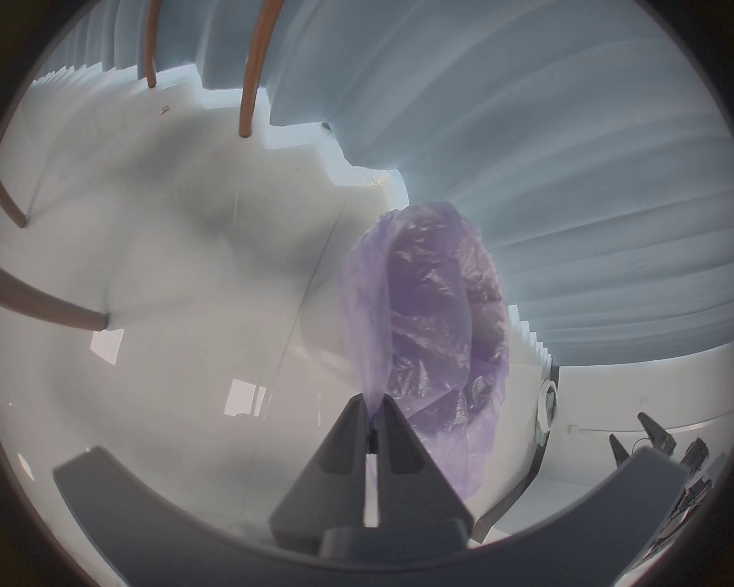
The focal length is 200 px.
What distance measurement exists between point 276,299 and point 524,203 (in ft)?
1.82

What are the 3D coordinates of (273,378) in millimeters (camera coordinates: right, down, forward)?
(-148, 138, 290)

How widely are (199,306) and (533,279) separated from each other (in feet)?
2.86

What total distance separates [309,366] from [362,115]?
462 millimetres

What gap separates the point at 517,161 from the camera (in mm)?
251

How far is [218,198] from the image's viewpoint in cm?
27.2

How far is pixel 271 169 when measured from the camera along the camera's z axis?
1.073ft

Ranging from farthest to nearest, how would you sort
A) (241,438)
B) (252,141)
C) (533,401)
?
(533,401) > (252,141) > (241,438)

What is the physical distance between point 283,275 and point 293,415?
24.1cm

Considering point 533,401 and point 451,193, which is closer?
point 451,193

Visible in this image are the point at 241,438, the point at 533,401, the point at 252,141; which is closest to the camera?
the point at 241,438

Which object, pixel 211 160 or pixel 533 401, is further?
pixel 533 401

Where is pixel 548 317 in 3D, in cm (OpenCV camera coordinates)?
(84.6, 11.1, 71.4)

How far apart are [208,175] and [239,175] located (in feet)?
0.19

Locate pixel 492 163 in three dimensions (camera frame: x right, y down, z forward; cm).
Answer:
(23.0, -23.6, 28.4)

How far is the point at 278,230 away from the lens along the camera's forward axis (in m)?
0.33

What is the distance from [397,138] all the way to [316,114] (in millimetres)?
180

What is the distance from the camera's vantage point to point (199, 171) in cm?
25.3

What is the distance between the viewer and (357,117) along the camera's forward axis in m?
0.30

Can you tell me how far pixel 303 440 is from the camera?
30.0cm

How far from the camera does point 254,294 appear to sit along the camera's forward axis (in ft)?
0.96

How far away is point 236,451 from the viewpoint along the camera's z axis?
0.774 ft

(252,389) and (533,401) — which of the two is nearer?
(252,389)
